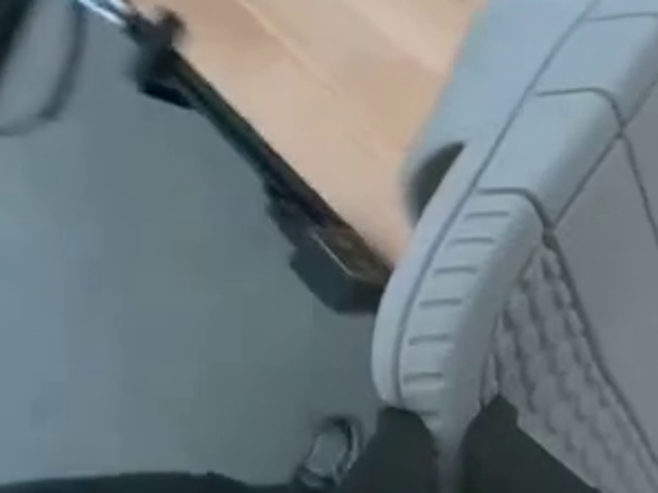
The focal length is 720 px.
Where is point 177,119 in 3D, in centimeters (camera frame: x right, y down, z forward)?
(-31.7, -26.4, 156.5)

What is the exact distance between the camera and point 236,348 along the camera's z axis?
1.441 m

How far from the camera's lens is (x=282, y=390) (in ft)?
4.493

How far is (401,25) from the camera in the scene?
1.456 ft

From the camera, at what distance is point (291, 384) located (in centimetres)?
136.1

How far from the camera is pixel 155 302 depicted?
158.1cm

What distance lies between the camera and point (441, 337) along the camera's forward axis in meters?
0.101

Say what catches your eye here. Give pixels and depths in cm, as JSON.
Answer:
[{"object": "grey slide", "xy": [439, 403], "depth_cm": 9.6}]

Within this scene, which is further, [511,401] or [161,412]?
[161,412]

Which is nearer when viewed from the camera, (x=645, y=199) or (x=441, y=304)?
(x=441, y=304)

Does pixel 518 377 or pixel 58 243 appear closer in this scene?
pixel 518 377

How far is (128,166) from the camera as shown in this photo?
5.428 ft

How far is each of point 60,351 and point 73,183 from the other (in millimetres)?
406

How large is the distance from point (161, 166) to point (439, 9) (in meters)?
1.235

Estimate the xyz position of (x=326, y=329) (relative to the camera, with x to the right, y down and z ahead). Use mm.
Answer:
(-2, 156, 1329)

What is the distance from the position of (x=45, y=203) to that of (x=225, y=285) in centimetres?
63.7

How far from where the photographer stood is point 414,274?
0.352ft

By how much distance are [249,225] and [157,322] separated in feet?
1.081
